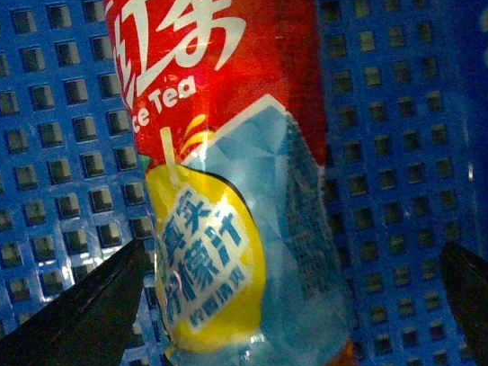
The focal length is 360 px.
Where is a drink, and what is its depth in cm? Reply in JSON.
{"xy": [215, 33], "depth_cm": 8.4}
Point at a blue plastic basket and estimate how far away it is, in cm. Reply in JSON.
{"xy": [432, 165], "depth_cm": 15.4}
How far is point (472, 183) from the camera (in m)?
0.156
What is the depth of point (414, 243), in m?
0.156
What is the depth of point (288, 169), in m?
0.090
